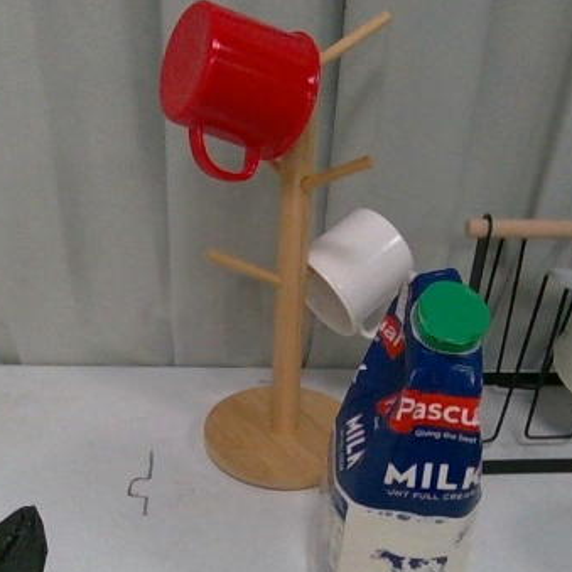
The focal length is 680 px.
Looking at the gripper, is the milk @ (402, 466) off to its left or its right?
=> right
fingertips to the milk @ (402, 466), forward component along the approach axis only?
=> The milk @ (402, 466) is 6.6 in ahead.
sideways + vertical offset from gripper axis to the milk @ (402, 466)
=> You'd move 2.5 in right and 4.8 in down.
